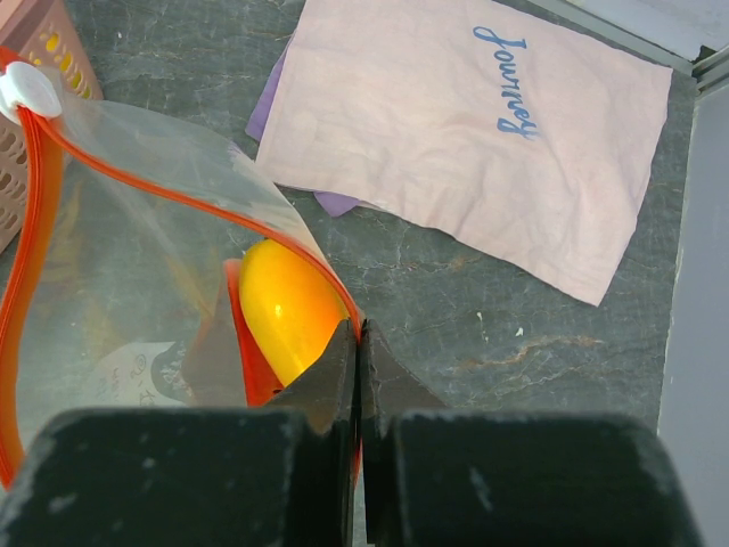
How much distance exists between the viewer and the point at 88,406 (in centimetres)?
35.3

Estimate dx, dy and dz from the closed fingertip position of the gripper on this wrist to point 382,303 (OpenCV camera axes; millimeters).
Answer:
(19, 10, 273)

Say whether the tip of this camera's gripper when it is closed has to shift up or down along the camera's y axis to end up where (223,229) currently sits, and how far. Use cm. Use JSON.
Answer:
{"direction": "up", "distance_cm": 5.7}

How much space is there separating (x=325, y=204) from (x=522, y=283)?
218mm

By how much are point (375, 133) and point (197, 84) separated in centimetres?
17.2

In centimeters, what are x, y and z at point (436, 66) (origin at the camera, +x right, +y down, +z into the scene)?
(7.3, -21.0, 44.5)

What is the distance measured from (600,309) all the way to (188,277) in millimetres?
422

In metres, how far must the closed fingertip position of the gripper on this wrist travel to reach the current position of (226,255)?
0.271

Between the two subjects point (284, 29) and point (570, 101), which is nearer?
point (284, 29)

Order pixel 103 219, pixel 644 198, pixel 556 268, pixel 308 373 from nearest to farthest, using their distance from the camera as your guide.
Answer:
1. pixel 308 373
2. pixel 103 219
3. pixel 556 268
4. pixel 644 198

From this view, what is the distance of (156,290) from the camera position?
14.85 inches

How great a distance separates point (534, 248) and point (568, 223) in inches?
1.96

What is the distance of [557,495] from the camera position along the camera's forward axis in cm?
3.0

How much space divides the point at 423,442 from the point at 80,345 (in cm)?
40.3

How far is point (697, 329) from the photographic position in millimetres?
495

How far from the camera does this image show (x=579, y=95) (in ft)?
1.571

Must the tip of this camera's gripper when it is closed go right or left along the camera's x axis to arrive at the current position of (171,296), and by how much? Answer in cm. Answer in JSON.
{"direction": "left", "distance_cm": 16.3}

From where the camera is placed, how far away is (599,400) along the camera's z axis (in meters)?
0.464

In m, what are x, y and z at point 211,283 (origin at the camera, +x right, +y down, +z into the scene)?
(-0.133, 0.007, 0.387)

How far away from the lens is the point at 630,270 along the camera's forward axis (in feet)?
1.629

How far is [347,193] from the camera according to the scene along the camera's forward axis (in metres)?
0.415

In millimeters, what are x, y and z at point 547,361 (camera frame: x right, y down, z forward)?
(188, 89, 455)

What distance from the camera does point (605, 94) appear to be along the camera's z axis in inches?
19.15

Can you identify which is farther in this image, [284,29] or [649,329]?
[649,329]

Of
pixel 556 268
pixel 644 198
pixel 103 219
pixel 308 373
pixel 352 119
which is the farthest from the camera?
pixel 644 198

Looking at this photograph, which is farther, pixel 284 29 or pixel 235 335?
pixel 284 29

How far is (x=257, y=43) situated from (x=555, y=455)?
0.478 meters
